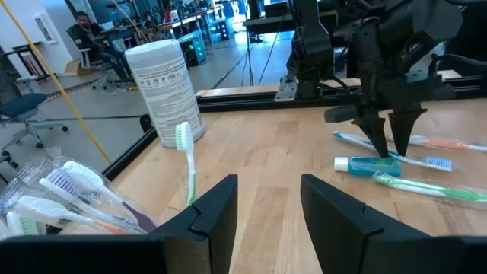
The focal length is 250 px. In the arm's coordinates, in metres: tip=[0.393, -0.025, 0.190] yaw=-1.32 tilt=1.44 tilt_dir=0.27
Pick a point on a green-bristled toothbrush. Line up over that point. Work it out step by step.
Green-bristled toothbrush: at (464, 195)
Spot straight below the gripper: below the picture
Gap right in the picture ≈ 0.237 m
Gap up in the picture ≈ 0.148 m
Picture right, in the arm's axes = (cos(yaw), sin(yaw)) = (cos(-1.32), sin(-1.32)) = (0.248, -0.969)
Picture up, in the arm's axes = (-sin(yaw), cos(yaw)) = (0.969, 0.248)
Move = gap right * picture right + gap up * picture up = 0.237 * (0.248, -0.969) + 0.148 * (0.969, 0.248) = (0.202, -0.193) m
Target = tip + move = (0.393, -0.025) + (0.202, -0.193) = (0.595, -0.218) m
Length of the move = sqrt(0.202^2 + (-0.193)^2) = 0.279 m
Lined up before the move (within 0.02 m)? 0.279 >= 0.02, so no
